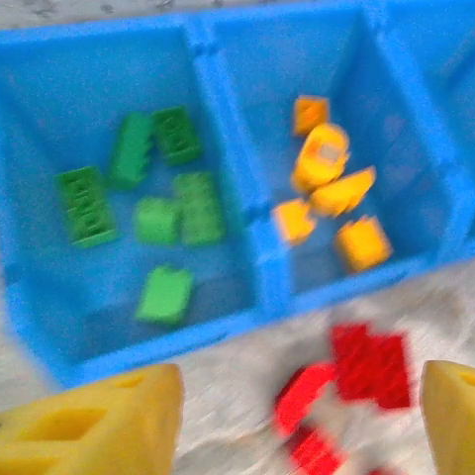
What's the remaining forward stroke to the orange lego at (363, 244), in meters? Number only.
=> 0.240
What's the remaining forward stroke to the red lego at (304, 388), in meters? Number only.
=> 0.152
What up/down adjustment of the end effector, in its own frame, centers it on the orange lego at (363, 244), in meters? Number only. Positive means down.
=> 0.082
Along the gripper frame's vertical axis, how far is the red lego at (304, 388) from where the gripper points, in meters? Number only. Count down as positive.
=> 0.163
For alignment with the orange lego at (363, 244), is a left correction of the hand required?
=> No.
